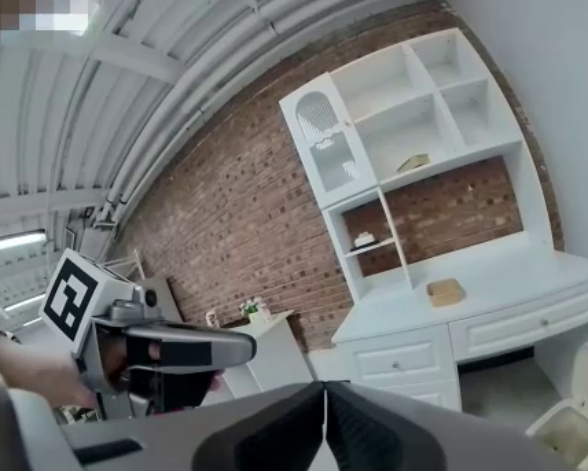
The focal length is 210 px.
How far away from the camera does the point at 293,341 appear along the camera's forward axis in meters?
1.384

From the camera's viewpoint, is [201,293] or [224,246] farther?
[201,293]

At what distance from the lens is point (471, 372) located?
0.842 m

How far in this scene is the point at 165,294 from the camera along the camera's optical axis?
2.224 m

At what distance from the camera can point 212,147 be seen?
6.050 feet

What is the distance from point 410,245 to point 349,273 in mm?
454

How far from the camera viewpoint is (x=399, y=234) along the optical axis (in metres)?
1.148

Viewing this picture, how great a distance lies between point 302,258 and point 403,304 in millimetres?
844

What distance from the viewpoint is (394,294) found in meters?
0.875

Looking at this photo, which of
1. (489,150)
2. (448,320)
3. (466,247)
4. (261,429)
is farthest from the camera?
(466,247)

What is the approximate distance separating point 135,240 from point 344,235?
9.983 ft

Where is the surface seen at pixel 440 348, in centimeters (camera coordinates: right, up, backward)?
(45.8, -34.1, -48.6)

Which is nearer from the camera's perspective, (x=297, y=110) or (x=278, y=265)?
(x=297, y=110)

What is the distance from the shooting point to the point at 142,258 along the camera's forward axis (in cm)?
267.9

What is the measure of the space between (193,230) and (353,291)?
171.7 cm

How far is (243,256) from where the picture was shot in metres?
1.734

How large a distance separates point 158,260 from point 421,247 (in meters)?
2.812

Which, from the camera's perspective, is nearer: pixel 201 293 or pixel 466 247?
pixel 466 247

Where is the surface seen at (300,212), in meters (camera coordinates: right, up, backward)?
(0.042, 0.164, -1.468)

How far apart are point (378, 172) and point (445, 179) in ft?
1.300

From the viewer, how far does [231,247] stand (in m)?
1.795

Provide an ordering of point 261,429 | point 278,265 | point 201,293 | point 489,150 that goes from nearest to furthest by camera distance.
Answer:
point 261,429 → point 489,150 → point 278,265 → point 201,293

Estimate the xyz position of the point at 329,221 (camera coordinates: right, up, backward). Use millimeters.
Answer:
(172, 71, -1030)
